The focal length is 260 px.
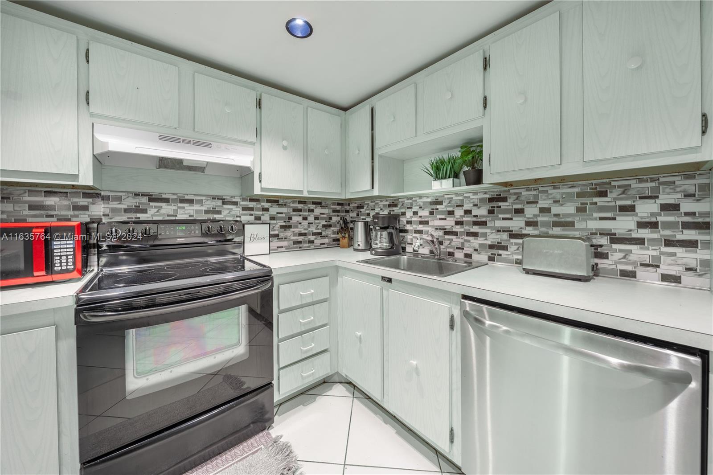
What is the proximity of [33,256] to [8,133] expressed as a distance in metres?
0.62

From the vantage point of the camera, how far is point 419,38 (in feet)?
5.16

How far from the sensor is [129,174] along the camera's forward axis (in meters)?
1.71

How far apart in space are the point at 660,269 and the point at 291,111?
2434mm

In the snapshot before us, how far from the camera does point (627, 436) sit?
80 cm

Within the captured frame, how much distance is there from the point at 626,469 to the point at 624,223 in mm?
1048

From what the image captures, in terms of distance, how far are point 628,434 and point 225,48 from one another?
260 centimetres

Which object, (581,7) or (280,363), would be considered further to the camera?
(280,363)

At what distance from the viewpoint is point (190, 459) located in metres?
1.32

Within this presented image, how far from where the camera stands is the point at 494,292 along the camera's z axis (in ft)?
3.58

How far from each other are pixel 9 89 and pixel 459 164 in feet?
7.94

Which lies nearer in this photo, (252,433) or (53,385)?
(53,385)

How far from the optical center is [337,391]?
196cm

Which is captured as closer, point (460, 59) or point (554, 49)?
point (554, 49)

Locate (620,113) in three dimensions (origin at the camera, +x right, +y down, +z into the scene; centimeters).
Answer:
(108, -51, 106)

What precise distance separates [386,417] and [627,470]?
3.93 feet

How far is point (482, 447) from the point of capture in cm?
116

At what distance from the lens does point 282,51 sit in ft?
5.49

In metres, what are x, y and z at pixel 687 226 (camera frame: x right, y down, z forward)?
(1.46, -0.05, 1.15)

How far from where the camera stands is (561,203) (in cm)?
147

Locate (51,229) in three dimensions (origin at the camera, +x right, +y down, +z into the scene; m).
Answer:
(-1.41, -0.04, 1.20)

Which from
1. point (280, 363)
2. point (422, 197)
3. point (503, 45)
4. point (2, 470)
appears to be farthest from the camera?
point (422, 197)

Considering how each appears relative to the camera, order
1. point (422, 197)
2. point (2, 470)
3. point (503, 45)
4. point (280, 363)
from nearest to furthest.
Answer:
point (2, 470) → point (503, 45) → point (280, 363) → point (422, 197)
